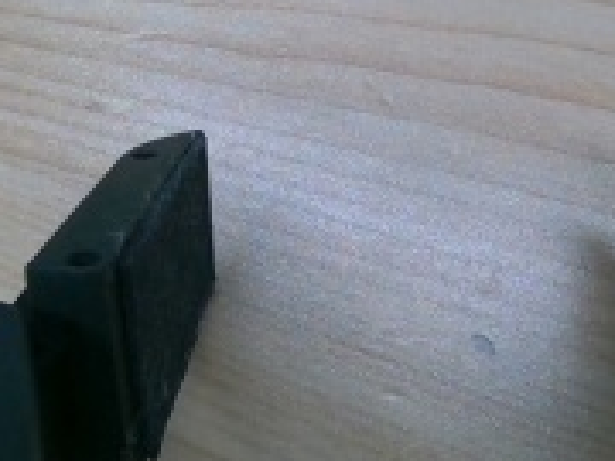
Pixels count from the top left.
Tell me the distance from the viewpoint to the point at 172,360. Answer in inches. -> 3.3 in
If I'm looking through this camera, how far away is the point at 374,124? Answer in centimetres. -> 12.3 cm
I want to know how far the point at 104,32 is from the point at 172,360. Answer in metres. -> 0.074 m
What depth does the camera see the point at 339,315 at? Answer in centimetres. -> 11.0 cm
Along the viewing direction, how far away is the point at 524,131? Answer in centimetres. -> 12.0 cm
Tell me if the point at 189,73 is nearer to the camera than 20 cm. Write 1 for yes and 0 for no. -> 1
